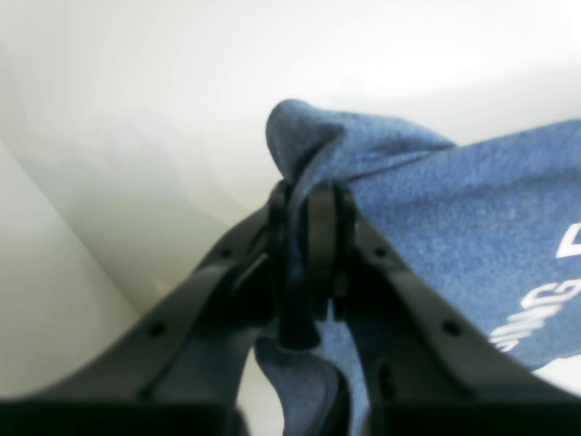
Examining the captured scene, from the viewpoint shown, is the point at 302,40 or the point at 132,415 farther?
the point at 302,40

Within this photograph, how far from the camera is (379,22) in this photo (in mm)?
275

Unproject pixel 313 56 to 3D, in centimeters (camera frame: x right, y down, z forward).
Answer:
(2.0, -14.2, 28.8)

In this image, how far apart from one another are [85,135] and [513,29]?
1.319 feet

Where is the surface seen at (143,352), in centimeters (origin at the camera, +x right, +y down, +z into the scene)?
(-2.5, 2.3, 5.8)

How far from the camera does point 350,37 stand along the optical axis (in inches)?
11.06

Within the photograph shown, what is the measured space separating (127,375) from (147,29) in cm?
30.1

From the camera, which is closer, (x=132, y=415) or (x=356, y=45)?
(x=132, y=415)

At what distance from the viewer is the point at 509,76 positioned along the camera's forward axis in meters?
0.30

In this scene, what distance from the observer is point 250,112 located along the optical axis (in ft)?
1.02

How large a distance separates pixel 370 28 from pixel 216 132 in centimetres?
16.6

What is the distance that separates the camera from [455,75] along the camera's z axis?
298 millimetres

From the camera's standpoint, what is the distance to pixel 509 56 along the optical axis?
289 millimetres

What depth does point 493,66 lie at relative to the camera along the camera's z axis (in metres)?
0.29

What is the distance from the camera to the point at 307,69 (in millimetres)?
293

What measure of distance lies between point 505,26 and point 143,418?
1.200ft

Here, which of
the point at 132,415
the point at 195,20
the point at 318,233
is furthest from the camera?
the point at 195,20
